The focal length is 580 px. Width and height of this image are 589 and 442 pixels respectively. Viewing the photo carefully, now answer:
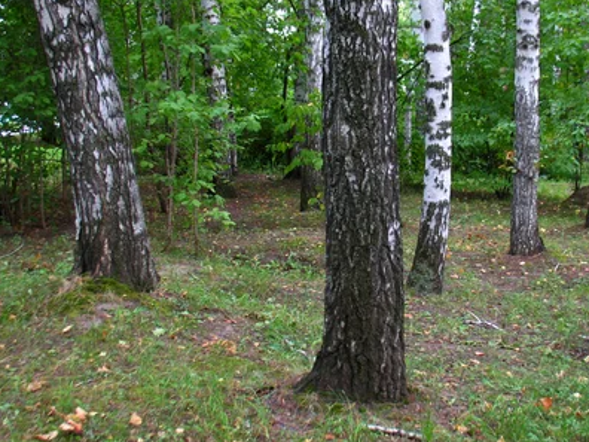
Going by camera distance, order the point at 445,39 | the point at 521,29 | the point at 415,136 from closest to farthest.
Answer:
the point at 445,39
the point at 521,29
the point at 415,136

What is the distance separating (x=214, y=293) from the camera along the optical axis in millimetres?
6227

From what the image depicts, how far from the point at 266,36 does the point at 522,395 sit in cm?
926

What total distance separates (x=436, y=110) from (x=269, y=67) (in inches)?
364

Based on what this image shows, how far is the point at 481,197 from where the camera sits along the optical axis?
1596 centimetres

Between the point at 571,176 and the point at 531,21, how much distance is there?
7358mm

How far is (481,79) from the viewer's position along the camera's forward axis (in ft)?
47.3

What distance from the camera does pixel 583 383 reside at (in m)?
4.49

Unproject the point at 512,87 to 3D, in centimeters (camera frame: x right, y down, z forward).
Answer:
(535, -329, 1371)

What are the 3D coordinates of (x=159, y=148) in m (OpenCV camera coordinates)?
(-2.06, -1.13, 9.16)

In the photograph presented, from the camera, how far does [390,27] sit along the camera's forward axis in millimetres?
3268

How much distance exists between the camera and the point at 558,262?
8425mm

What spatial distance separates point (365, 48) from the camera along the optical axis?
127 inches

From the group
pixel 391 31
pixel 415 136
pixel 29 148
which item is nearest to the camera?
pixel 391 31

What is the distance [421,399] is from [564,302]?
3805mm

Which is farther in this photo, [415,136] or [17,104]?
[415,136]

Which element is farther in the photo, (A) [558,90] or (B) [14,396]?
(A) [558,90]

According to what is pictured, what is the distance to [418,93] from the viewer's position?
14804mm

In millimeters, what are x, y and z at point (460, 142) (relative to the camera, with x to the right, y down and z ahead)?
(4267, -2027, 14515)

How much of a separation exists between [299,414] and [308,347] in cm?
147

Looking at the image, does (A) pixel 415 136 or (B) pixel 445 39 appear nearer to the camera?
(B) pixel 445 39

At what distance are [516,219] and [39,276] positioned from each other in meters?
6.59

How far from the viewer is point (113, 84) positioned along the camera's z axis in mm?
5355
